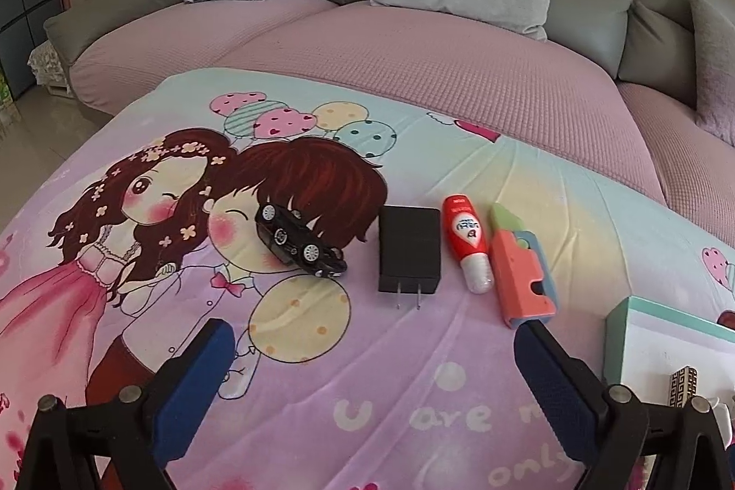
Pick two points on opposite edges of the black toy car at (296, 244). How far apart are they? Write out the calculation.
Physical size ≈ 2.7 cm
Opposite edges: (282, 261), (310, 230)
Size in the image = sqrt((310 - 282)^2 + (261 - 230)^2) = 42 px
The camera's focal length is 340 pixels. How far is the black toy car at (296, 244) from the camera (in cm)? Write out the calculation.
Distance from the camera = focal length * physical size / size in the image = 340 * 2.7 / 42 = 21.9 cm
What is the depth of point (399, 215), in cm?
22.2
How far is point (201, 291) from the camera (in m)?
0.210
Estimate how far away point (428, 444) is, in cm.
15.7
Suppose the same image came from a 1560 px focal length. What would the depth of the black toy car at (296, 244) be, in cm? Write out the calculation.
Distance from the camera = focal length * physical size / size in the image = 1560 * 2.7 / 42 = 100.3 cm
